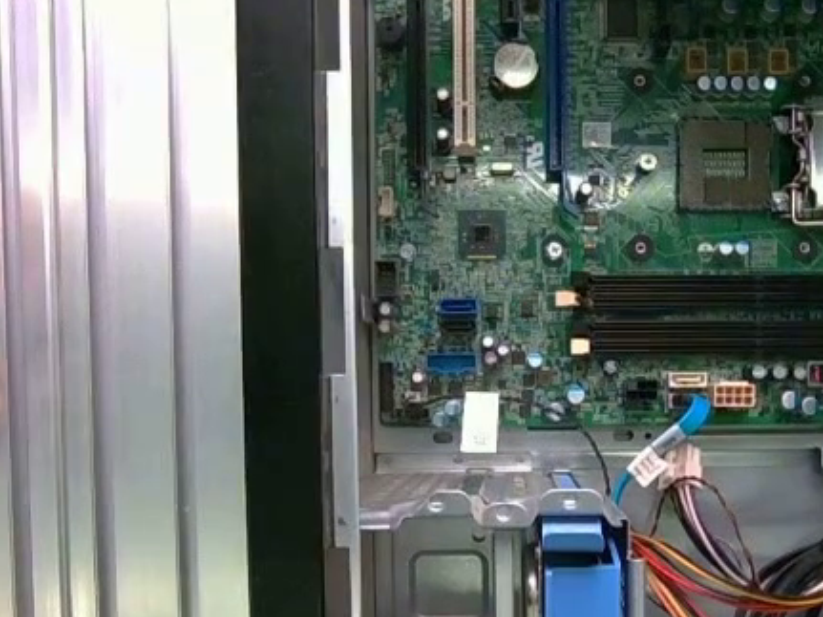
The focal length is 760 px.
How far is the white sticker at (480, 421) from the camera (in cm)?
30.4
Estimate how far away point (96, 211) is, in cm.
35.3
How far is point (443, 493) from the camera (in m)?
0.20
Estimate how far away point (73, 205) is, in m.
0.35
